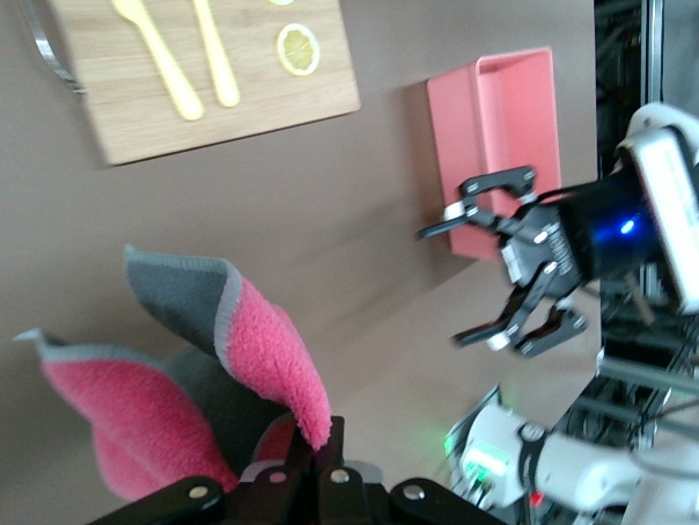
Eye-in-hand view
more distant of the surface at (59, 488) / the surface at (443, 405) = The surface at (443, 405)
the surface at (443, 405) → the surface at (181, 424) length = 788 mm
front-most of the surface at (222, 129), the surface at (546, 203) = The surface at (546, 203)
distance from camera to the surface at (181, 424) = 151 mm
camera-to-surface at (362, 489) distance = 111 mm
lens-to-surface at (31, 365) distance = 408 mm
